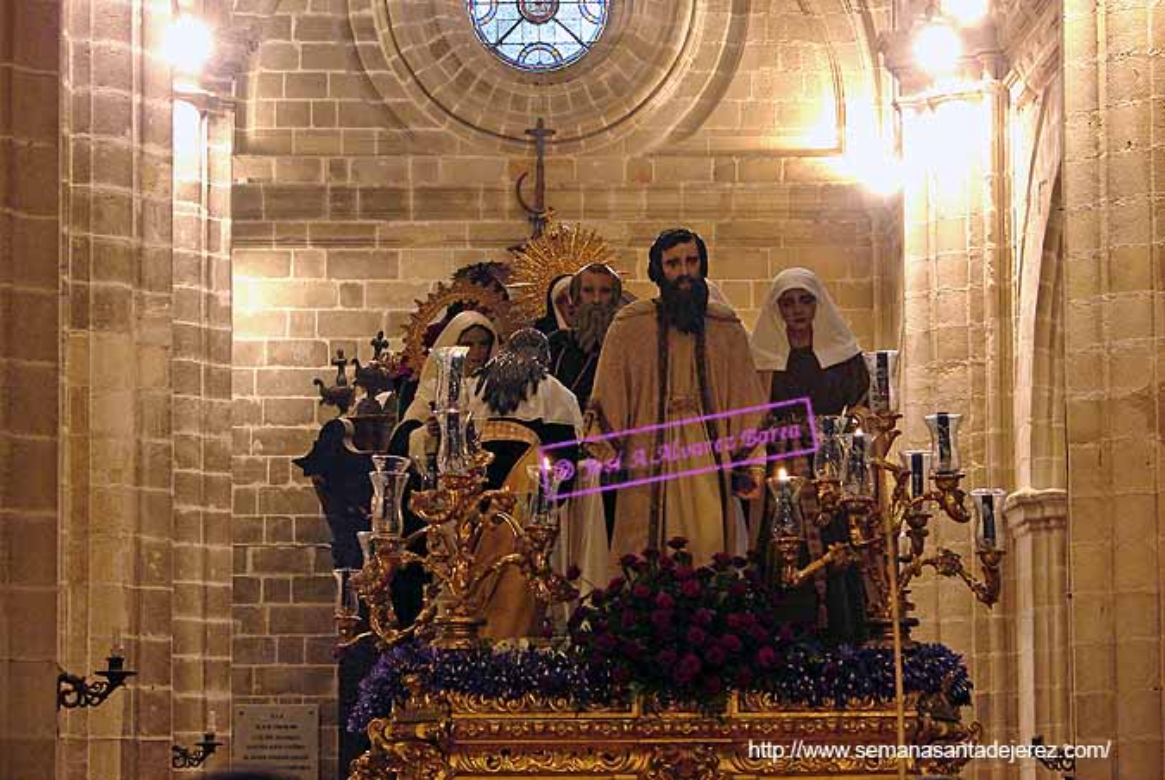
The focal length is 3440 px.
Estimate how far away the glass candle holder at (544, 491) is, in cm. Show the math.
Opposite edges: (545, 456), (544, 525)
True size ≈ 32.8 cm
Size in pixels = √((545 - 544)² + (525 - 456)²) = 69 px
Depth = focal length × true size / size in pixels = 3440 × 32.8 / 69 = 1635.2 cm
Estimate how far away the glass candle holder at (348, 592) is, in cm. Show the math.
Opposite edges: (344, 568), (347, 616)
True size ≈ 24.8 cm
Size in pixels = √((347 - 344)² + (616 - 568)²) = 48 px
Depth = focal length × true size / size in pixels = 3440 × 24.8 / 48 = 1777.3 cm
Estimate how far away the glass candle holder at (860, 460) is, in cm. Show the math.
Opposite edges: (857, 429), (857, 499)
True size ≈ 32.8 cm
Size in pixels = 499 - 429 = 70 px
Depth = focal length × true size / size in pixels = 3440 × 32.8 / 70 = 1611.9 cm
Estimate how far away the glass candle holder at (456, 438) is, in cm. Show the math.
Opposite edges: (454, 408), (454, 474)
True size ≈ 31.1 cm
Size in pixels = 474 - 408 = 66 px
Depth = focal length × true size / size in pixels = 3440 × 31.1 / 66 = 1621.0 cm
